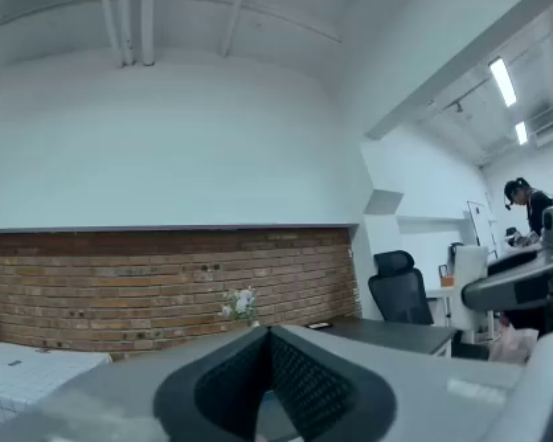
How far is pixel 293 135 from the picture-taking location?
4.808 feet

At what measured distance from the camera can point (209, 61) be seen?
1408 mm

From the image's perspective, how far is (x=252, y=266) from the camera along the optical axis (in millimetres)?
1192

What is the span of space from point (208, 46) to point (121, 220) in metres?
1.73

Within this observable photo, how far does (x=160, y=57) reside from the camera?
1.23 m

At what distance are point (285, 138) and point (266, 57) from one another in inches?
41.57

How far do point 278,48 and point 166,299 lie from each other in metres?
2.30

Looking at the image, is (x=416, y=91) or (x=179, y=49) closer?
(x=416, y=91)

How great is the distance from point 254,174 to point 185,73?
1.04m

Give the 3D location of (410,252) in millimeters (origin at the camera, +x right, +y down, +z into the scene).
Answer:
(1392, 317, 1866)

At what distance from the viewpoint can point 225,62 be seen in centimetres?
147.2

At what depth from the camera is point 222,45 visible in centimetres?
134.2

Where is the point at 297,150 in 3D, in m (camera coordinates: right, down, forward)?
(0.156, -0.525, 1.432)

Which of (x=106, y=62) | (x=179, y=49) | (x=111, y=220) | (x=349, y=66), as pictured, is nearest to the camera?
(x=111, y=220)

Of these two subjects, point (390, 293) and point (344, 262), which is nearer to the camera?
point (390, 293)

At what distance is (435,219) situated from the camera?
209.0 centimetres

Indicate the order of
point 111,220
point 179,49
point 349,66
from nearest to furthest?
point 111,220 → point 179,49 → point 349,66

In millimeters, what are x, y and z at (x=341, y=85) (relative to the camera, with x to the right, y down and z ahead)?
(642, -1291, 1663)

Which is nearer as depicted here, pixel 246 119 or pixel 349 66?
pixel 246 119

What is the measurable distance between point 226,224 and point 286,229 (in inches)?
17.94

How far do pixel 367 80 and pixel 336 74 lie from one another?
45.4 centimetres

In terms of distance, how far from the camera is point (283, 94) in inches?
62.89

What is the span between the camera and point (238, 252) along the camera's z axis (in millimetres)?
1186
